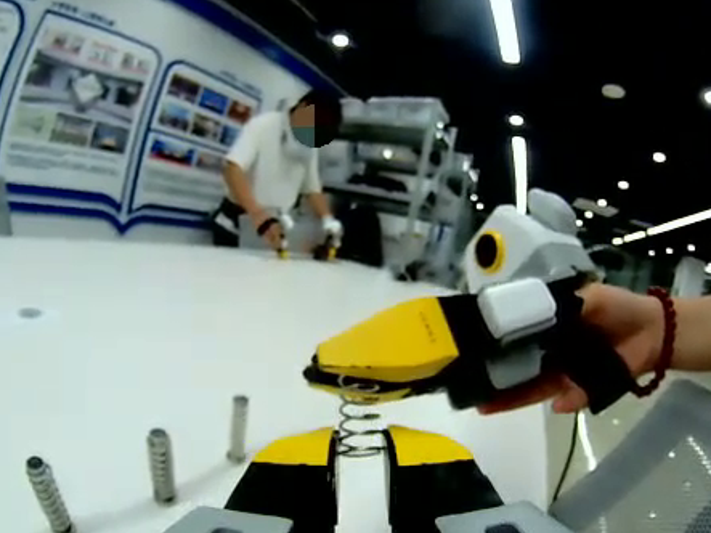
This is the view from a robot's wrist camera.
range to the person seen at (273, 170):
154.3 centimeters
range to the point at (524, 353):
12.8 centimeters
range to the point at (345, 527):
18.0 centimeters
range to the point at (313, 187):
178.1 centimeters
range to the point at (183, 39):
178.6 centimeters
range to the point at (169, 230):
223.7 centimeters
